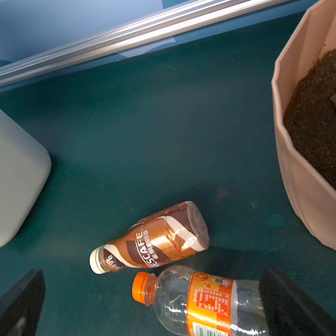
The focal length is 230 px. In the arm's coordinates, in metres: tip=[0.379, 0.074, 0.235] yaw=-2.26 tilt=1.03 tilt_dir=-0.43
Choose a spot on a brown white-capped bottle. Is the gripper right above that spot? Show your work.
Brown white-capped bottle: at (152, 240)
Where the gripper would land: (206, 285)
Gap right in the picture ≈ -0.055 m
Gap up in the picture ≈ 0.043 m
Picture right, in the arm's axes = (cos(yaw), sin(yaw)) = (cos(-2.26), sin(-2.26)) = (-0.636, -0.772)
Picture up, in the arm's axes = (-sin(yaw), cos(yaw)) = (0.772, -0.636)
Move = gap right × picture right + gap up × picture up = -0.055 × (-0.636, -0.772) + 0.043 × (0.772, -0.636) = (0.068, 0.015) m
Target = tip + move = (0.379, 0.074) + (0.068, 0.015) = (0.447, 0.089) m
Length of the move = √(0.068² + 0.015²) = 0.070 m
Lined up (within 0.02 m)? 0.070 ≥ 0.02, so no
